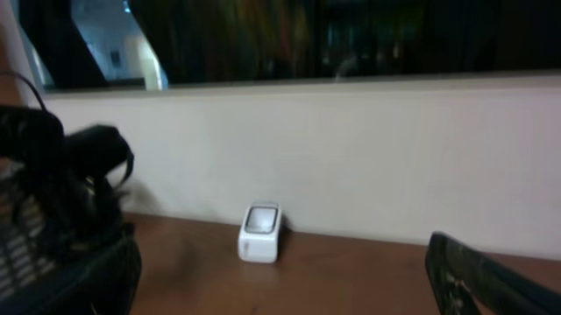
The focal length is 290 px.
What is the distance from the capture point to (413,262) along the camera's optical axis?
623mm

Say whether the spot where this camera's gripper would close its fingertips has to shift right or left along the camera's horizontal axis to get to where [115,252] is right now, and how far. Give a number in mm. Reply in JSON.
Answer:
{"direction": "left", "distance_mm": 47}

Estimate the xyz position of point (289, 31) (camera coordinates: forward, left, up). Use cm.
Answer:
(67.2, -2.8, 29.5)

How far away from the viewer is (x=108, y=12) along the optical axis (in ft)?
2.622

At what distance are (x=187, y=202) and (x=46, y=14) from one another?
2.366 ft

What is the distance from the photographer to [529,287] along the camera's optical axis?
61 mm

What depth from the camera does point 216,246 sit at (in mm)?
722

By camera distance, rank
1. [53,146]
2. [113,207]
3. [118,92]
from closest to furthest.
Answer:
[53,146] < [113,207] < [118,92]

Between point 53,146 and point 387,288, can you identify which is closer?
point 53,146

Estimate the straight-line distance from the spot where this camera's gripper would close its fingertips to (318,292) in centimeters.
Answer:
52.6

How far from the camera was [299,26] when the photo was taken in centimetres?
66.3

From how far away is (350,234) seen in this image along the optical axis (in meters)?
0.729

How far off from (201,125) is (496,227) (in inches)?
29.09

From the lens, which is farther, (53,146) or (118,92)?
(118,92)

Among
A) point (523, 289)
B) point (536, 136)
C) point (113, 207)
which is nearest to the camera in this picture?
point (523, 289)

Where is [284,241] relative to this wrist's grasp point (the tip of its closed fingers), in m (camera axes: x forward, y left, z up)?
(0.628, -0.017, -0.183)

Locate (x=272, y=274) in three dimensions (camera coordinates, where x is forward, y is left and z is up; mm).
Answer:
(614, 12, -256)

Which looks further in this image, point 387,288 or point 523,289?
point 387,288

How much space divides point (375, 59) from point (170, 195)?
67.4 cm

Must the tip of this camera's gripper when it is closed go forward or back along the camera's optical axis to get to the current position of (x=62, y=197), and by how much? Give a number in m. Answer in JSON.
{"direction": "forward", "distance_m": 0.269}

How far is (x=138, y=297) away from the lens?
56.8 centimetres

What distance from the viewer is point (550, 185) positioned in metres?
0.574

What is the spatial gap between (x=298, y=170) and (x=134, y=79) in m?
0.557

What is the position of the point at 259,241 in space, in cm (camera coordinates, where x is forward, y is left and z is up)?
(63.8, 4.0, -19.0)

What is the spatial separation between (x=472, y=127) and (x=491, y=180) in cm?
12.6

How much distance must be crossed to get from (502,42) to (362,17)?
11.02 inches

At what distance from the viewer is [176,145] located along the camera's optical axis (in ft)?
2.600
